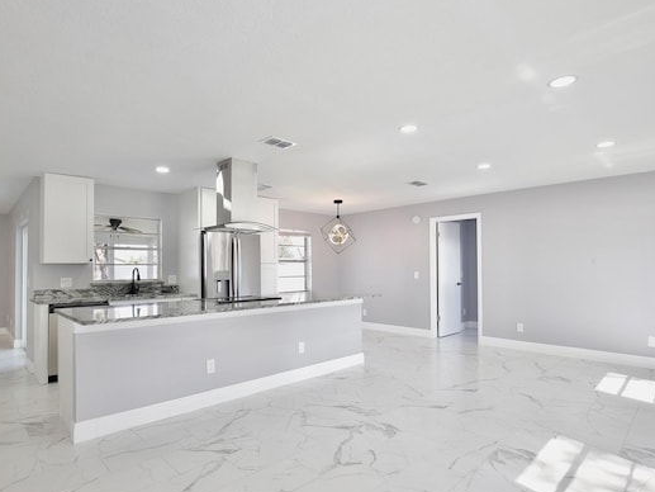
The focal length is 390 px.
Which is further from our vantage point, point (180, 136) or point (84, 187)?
point (84, 187)

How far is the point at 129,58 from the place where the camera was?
2.06 metres

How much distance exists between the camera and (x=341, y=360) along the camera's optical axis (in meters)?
4.77

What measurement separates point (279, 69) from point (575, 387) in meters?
4.17

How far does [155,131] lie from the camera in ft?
10.4

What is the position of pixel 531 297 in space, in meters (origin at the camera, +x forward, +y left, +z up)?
(5.81, -2.94, -0.75)

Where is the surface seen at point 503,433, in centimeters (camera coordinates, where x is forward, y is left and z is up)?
(298, -131, -140)

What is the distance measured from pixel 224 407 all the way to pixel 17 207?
5.62 meters

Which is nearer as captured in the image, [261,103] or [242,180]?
[261,103]

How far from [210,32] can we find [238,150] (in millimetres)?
1905

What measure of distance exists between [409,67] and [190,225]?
408cm

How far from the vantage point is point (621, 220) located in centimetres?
511

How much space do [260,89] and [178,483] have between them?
241cm

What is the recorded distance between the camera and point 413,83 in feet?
7.98

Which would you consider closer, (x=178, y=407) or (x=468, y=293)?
(x=178, y=407)

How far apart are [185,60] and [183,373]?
98.5 inches

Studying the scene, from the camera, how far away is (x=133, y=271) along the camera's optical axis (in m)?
5.44

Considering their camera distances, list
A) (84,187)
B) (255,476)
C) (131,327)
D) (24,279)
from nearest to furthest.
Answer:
(255,476) < (131,327) < (84,187) < (24,279)

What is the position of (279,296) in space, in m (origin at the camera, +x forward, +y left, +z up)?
(5.35, 0.67, -0.68)

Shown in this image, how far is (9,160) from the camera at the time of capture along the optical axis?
3907 mm

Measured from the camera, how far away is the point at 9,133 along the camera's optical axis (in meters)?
3.14

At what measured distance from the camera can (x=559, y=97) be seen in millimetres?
2718

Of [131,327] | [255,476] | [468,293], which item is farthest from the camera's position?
[468,293]
